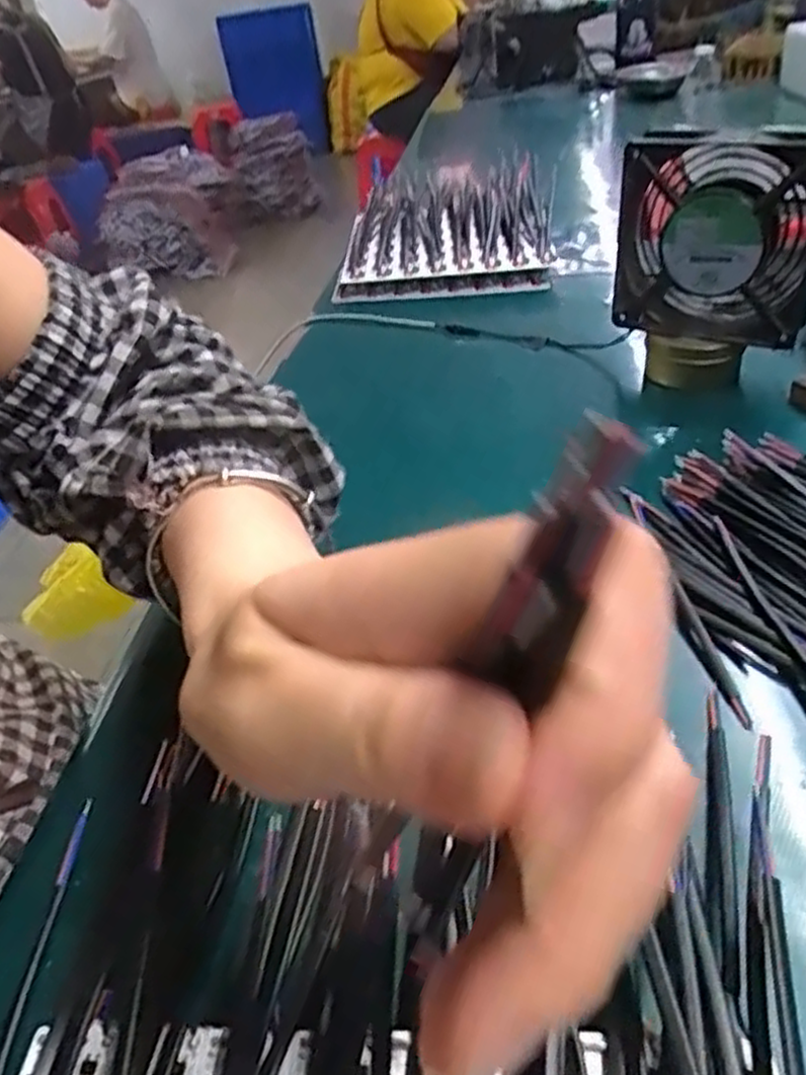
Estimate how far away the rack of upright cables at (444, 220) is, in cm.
85.3
